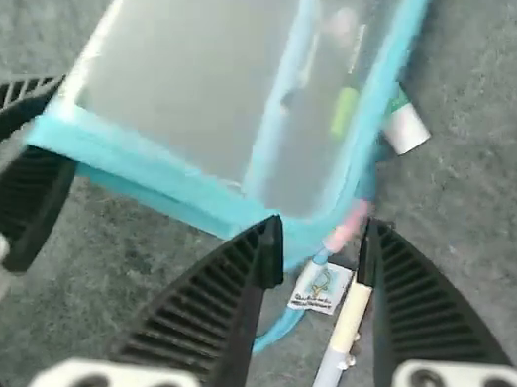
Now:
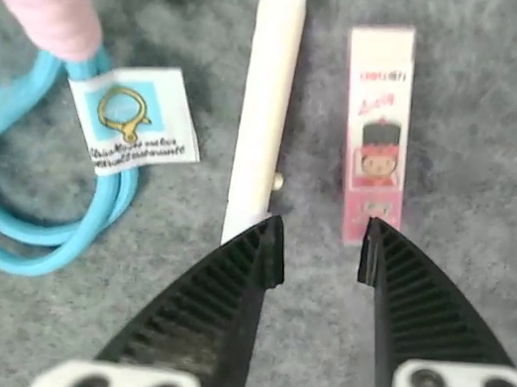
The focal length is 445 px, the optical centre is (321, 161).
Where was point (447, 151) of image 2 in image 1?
hidden
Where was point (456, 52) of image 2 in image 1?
[452, 280]
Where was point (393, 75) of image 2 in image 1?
hidden
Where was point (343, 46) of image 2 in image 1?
hidden
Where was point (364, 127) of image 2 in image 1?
hidden
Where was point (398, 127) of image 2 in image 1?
hidden
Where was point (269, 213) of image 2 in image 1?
[348, 354]
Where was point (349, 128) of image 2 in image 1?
hidden
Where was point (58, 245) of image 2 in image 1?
hidden
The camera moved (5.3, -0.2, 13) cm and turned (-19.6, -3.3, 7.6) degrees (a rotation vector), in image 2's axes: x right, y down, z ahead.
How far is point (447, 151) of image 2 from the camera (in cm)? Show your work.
Match in image 1: hidden, so can't triangulate
Depth: about 13.3 cm
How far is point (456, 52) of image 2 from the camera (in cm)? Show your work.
Match in image 1: (452, 280)
Lens distortion: small
Corrected for the turn = (452, 280) rotated by (19.6, 3.3, -7.6) degrees = (481, 106)
Disparity in y = 106 - 52 = 54 px
Pixels from centre = 106 - 161 = -55 px
Depth = (focal length * move down - pixels from centre * move ahead) / disparity = (445 * (-0.2) - (-55) * 13) / 54 = (-89 - (-715)) / 54 = 626 / 54 = 11.6 cm
